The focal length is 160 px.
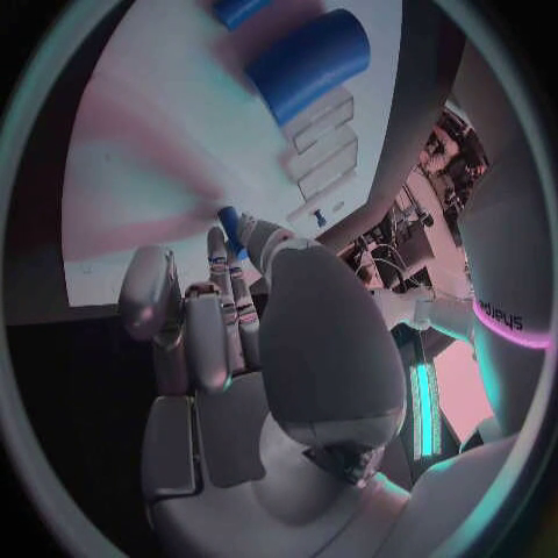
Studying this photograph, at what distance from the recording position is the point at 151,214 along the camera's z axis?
0.100 m

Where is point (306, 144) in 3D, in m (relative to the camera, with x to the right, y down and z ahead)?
(0.025, -0.083, 0.103)

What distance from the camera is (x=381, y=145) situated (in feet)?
0.501

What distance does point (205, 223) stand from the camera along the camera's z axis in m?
0.146

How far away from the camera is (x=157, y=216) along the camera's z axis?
4.17 inches

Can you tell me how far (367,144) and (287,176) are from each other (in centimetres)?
11.1

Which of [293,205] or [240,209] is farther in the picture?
[293,205]

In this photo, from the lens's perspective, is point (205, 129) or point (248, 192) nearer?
point (205, 129)

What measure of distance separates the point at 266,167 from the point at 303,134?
0.137 feet

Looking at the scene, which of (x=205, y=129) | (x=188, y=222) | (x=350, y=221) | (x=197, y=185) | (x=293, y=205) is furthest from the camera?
(x=350, y=221)

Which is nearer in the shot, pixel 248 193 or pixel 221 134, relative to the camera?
pixel 221 134

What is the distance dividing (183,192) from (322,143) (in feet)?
0.381

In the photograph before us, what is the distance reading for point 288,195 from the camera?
0.173 metres

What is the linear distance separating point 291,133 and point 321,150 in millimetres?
31

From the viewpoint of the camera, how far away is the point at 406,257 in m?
1.196

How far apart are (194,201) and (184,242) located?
0.049m

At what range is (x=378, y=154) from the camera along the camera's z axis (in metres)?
0.166

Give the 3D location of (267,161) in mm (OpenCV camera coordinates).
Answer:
(-6, -80, 119)

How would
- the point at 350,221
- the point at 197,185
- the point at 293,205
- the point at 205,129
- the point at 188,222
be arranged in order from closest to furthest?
the point at 205,129 < the point at 197,185 < the point at 188,222 < the point at 293,205 < the point at 350,221

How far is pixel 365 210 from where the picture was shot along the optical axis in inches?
14.31

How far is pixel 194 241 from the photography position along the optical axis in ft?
0.521

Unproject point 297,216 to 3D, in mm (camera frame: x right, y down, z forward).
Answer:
(32, -70, 213)

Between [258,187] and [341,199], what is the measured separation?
0.517ft
